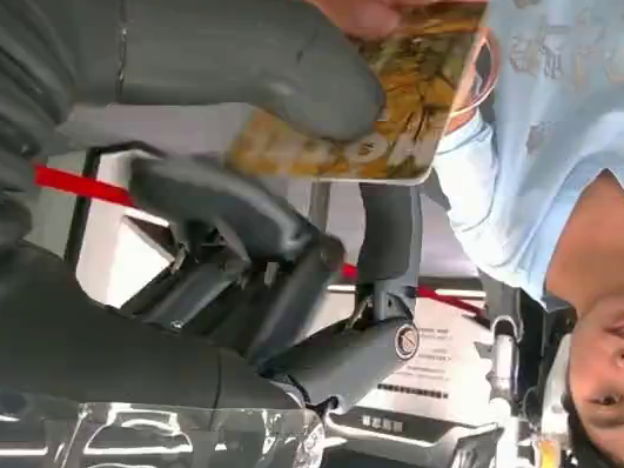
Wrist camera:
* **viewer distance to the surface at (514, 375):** 168.8 cm
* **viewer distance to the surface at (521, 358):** 169.8 cm
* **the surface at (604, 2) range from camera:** 59.2 cm
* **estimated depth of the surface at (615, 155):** 59.4 cm
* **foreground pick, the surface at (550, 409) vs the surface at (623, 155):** the surface at (623, 155)
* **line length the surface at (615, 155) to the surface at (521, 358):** 127.6 cm
